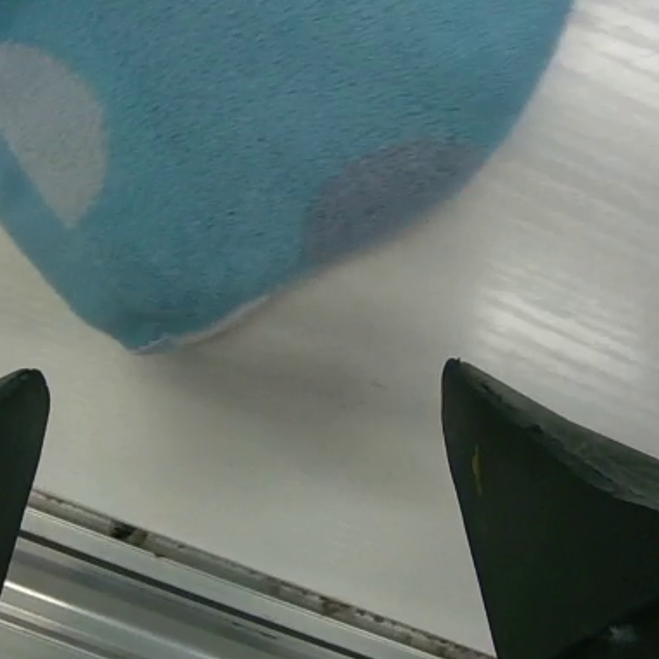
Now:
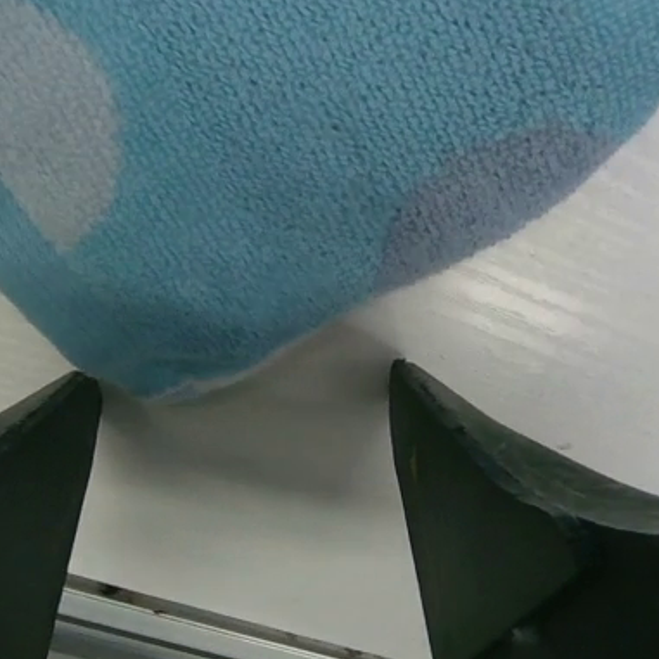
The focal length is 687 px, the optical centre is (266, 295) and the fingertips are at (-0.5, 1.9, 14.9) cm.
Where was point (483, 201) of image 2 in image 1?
[377, 196]
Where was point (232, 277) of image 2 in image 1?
[189, 250]
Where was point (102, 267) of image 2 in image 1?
[95, 239]
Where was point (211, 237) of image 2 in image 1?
[173, 219]
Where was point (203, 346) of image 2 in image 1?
[171, 304]
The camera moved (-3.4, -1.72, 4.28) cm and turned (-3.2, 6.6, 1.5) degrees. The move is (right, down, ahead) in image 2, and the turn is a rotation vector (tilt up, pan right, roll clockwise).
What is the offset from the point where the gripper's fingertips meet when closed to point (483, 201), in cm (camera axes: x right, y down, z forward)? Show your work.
Same point in image 1: (377, 196)
Lens distortion: small
Without the rotation = (377, 196) rotated by (3.2, -6.6, -1.5) degrees = (294, 156)
Shift in x = 294 - 483 = -189 px
Pixels from centre = 294 - 266 = 28 px
Depth = (focal length * move right - pixels from centre * move ahead) / shift = (687 * (-3.4) - 28 * 4.28) / (-189) = (-2335.8 - 119.84) / (-189) = -2455.64 / (-189) = 13.0 cm
Right of the camera = (x - centre x) * depth / focal length = (483 - 266) * 13.0 / 687 = 4.1 cm
Down from the camera = (y - centre y) * depth / focal length = (201 - 295) * 13.0 / 687 = -1.8 cm
Offset = (right, down, depth) - fingertips = (4.1, -1.8, 13.0) - (-0.5, 1.9, 14.9) = (4.6, -3.7, -1.9) cm
Would the fingertips close on that exact spot? no
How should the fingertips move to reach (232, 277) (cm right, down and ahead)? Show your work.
Same point in image 1: (189, 250)
Lens distortion: small
Without the rotation = (189, 250) rotated by (3.2, -6.6, -1.5) degrees = (105, 213)
Shift in x = 105 - 232 = -127 px
Pixels from centre = 105 - 266 = -161 px
Depth = (focal length * move right - pixels from centre * move ahead) / shift = (687 * (-3.4) - (-161) * 4.28) / (-127) = (-2335.8 - (-689.08)) / (-127) = -1646.72 / (-127) = 13.0 cm
Right of the camera = (x - centre x) * depth / focal length = (232 - 266) * 13.0 / 687 = -0.6 cm
Down from the camera = (y - centre y) * depth / focal length = (277 - 295) * 13.0 / 687 = -0.3 cm
Offset = (right, down, depth) - fingertips = (-0.6, -0.3, 13.0) - (-0.5, 1.9, 14.9) = (-0.1, -2.2, -1.9) cm
Would the fingertips close on that exact spot? no
